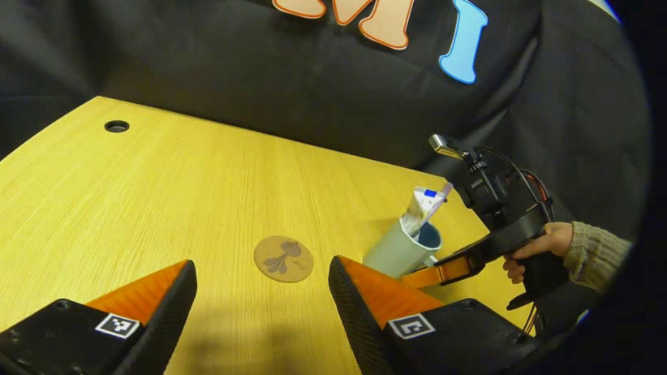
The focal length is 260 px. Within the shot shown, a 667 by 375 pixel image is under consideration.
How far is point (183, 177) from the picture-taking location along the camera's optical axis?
383 mm

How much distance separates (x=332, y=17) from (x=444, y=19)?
1.063ft

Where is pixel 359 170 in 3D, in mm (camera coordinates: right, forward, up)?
(71, 691, 51)

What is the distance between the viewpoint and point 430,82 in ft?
2.038

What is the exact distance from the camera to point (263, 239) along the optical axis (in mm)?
369

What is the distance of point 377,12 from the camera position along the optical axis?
0.459 metres

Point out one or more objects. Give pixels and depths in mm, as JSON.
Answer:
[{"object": "yellow wooden desktop", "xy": [112, 206], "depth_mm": 265}, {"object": "cup", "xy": [396, 252], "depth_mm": 361}, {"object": "round brown coaster", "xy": [284, 258], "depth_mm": 359}]

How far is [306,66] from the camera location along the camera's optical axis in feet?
1.700

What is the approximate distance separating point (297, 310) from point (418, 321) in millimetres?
259

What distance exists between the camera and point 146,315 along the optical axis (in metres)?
0.075

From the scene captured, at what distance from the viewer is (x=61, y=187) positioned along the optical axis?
0.719ft

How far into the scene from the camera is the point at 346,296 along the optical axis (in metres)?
0.126

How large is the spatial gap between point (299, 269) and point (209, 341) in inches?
6.77

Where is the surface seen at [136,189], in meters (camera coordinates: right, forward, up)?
(-0.293, 0.311, -0.013)

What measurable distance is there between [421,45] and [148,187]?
2.286ft

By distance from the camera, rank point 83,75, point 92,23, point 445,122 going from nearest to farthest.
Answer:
point 92,23
point 83,75
point 445,122

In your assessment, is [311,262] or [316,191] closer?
[311,262]

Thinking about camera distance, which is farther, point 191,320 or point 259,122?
point 259,122
